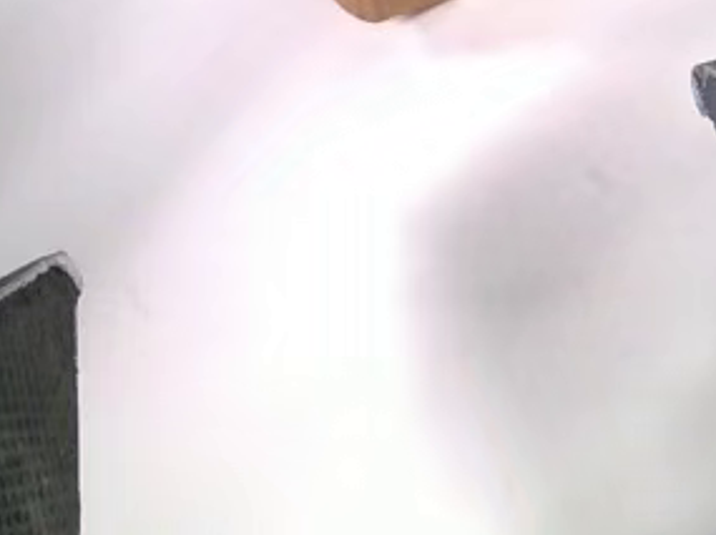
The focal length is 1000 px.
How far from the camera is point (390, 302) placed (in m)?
0.154

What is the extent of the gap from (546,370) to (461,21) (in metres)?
0.065

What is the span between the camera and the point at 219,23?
0.197m

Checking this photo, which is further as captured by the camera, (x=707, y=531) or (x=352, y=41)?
(x=352, y=41)

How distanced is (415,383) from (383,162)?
3.9 cm

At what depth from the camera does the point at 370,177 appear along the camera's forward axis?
0.165m

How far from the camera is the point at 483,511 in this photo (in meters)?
0.135

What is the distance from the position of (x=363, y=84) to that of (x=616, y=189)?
51 mm

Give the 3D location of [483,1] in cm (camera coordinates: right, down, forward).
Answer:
(2.2, -4.7, 17.1)

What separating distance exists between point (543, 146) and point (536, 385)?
38 millimetres

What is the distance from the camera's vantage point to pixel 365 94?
173 mm

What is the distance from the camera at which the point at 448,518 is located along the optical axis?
0.448 feet

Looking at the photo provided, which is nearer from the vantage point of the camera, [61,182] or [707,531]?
[707,531]

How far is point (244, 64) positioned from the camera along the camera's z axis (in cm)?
18.9

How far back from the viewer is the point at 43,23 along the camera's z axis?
224 millimetres

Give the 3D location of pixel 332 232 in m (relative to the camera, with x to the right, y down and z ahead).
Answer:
(-0.004, -0.006, 0.164)

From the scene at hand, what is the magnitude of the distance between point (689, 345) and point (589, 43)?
52 millimetres

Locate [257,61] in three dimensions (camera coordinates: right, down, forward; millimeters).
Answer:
(-19, -40, 187)

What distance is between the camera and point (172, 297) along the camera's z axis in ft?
0.564

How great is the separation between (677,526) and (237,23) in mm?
122
